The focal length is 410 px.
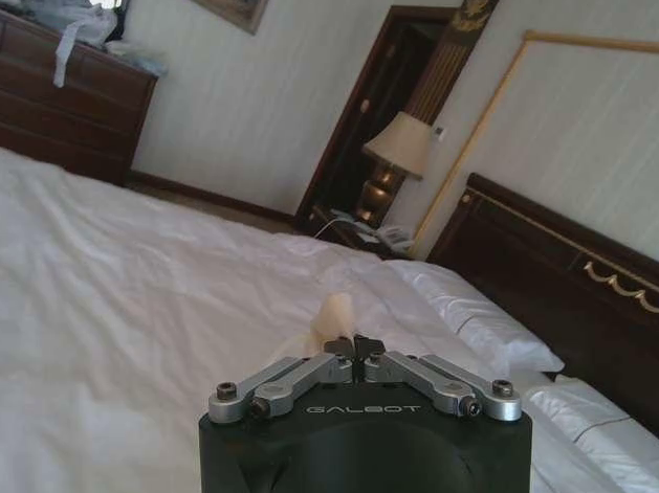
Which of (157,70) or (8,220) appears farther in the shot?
(157,70)

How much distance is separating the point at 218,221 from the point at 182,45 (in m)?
2.07

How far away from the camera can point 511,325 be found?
184.4 cm

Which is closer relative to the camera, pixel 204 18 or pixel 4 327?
pixel 4 327

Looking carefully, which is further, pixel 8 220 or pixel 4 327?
pixel 8 220

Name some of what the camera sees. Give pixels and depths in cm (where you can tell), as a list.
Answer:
- bed (118, 279): 96.8 cm
- cream clothes (334, 315)

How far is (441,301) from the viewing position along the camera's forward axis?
6.106 ft

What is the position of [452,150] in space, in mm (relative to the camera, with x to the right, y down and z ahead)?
(770, -605, 2595)

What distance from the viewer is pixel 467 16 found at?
2.70 metres

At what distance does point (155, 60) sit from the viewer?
102.50 inches

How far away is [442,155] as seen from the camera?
2653 millimetres

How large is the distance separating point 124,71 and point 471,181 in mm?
2169

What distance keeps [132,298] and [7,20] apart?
218.7 centimetres

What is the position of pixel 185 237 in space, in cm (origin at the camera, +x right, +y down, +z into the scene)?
(-46.9, -3.1, 134.9)

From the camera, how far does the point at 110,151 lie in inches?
105.23

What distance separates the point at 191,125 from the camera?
3278 millimetres

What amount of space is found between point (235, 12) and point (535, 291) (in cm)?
277.5

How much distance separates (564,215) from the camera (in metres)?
1.94
